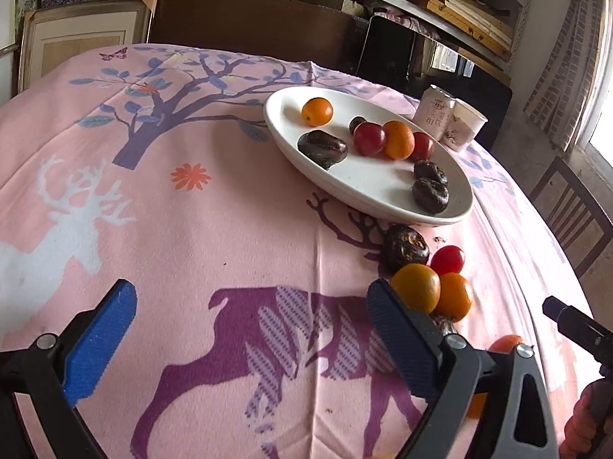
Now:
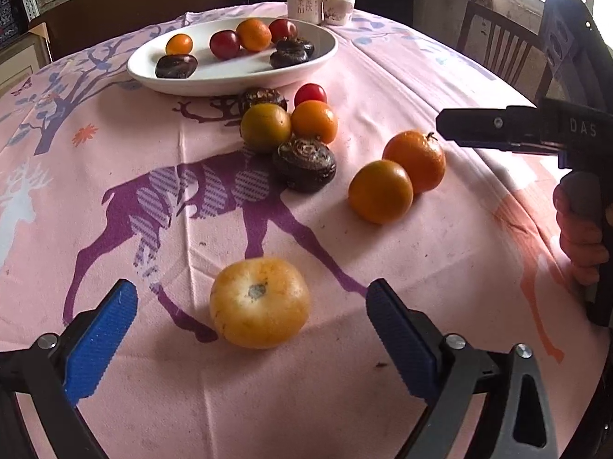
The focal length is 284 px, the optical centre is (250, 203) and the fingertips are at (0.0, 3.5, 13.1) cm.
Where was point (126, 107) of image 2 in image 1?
[249, 164]
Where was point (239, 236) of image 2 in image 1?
[363, 409]
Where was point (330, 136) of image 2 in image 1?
[461, 317]
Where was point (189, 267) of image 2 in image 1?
[311, 435]
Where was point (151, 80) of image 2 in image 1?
[292, 150]
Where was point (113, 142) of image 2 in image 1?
[231, 213]
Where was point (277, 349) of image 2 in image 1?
out of view
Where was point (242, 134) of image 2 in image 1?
[385, 281]
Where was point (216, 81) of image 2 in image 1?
[370, 201]
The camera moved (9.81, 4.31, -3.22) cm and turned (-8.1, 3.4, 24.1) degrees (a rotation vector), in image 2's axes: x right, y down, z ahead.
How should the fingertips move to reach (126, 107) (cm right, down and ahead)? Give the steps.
In image 1: (249, 164)
Lens distortion: too large to triangulate
Estimated depth ≈ 27.7 cm
Right of the camera ≈ -13.5 cm
Down from the camera ≈ -10.6 cm
From the fingertips = (right, down, depth) − fingertips = (-13.5, -10.6, 27.7) − (0.0, 3.5, 13.1) = (-13.5, -14.1, 14.6) cm
Would closing now pinch that exact spot? no
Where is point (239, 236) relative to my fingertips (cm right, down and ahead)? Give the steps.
In image 1: (363, 409)
Lens distortion: too large to triangulate
Estimated depth ≈ 16.4 cm
Right of the camera = (x − centre x) × depth / focal length = (239 − 250) × 16.4 / 284 = -0.6 cm
Down from the camera = (y − centre y) × depth / focal length = (236 − 203) × 16.4 / 284 = 1.9 cm
From the fingertips = (right, down, depth) − fingertips = (-0.6, 1.9, 16.4) − (0.0, 3.5, 13.1) = (-0.6, -1.6, 3.3) cm
Would closing now pinch that exact spot? no
